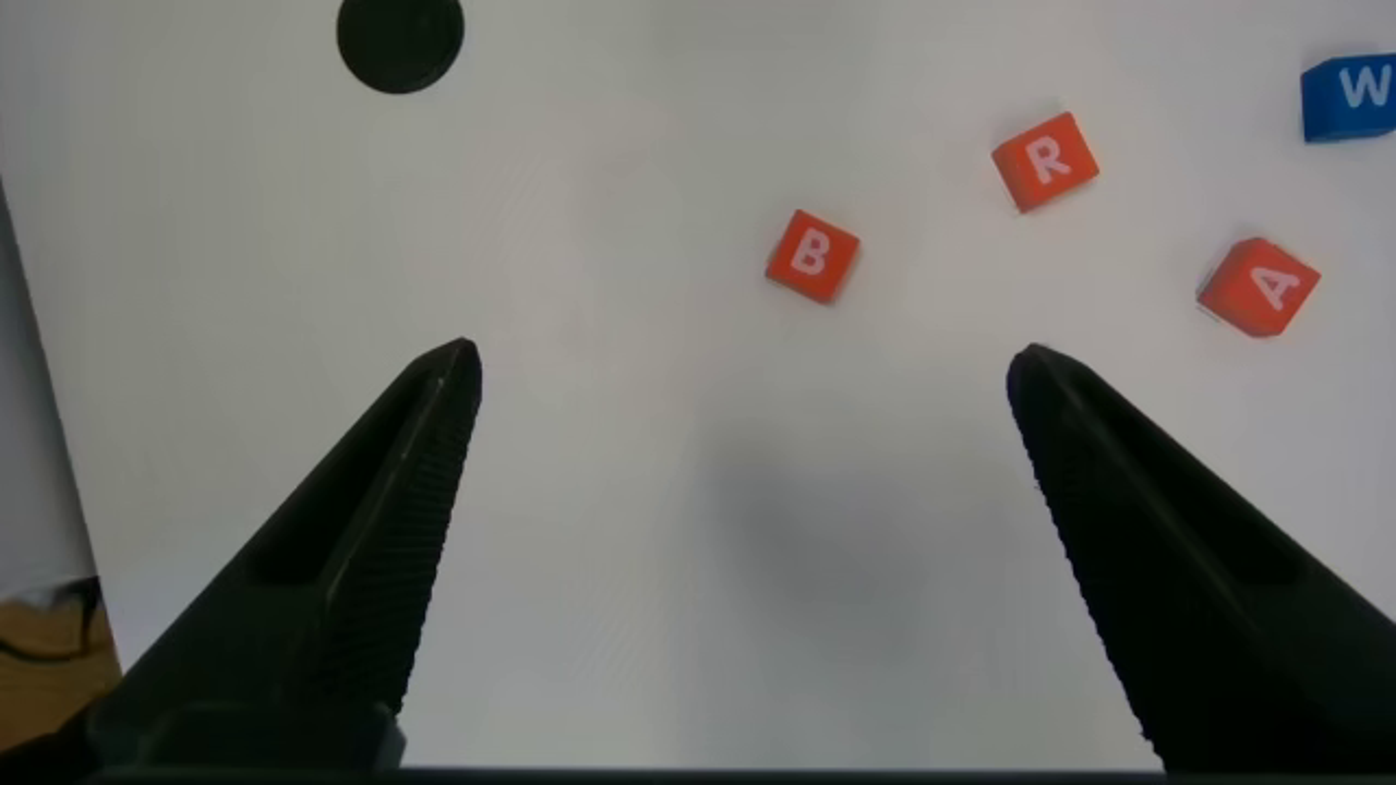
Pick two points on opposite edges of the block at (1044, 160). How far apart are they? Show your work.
Physical size ≈ 2.9 cm
Opposite edges: (1029, 130), (1060, 192)
Size in pixels = √((1060 − 1029)² + (192 − 130)²) = 69 px
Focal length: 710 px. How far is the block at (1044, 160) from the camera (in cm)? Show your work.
Distance = focal length × physical size ÷ size in pixels = 710 × 2.9 ÷ 69 = 29.8 cm
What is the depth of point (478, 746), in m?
0.31
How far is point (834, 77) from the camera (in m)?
0.30
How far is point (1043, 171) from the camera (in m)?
0.29
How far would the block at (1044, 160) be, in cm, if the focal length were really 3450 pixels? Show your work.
Distance = focal length × physical size ÷ size in pixels = 3450 × 2.9 ÷ 69 = 145.0 cm
